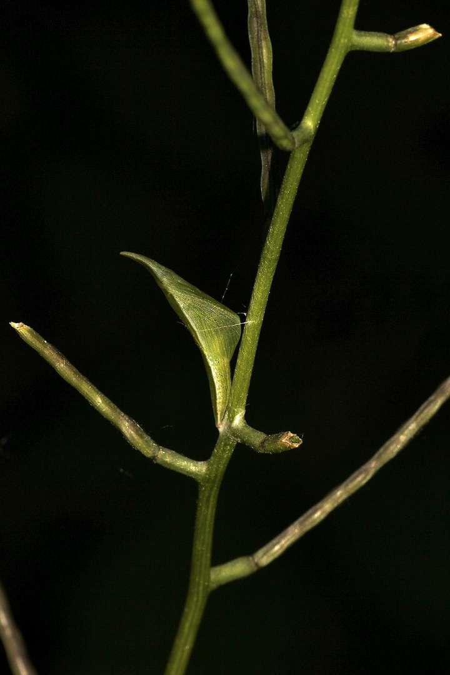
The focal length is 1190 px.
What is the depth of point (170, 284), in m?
0.14
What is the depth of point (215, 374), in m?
0.14
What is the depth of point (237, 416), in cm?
13.8
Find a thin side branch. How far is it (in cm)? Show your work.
Pixel: (110, 409)
Edge pixels: (10, 324), (201, 480)
Apparent span = √((201 - 10)² + (480 - 324)²) = 247 px
Actual span ≈ 2.8 cm
Distance = focal length × actual span / apparent span = 1190 × 2.8 / 247 = 13.5 cm
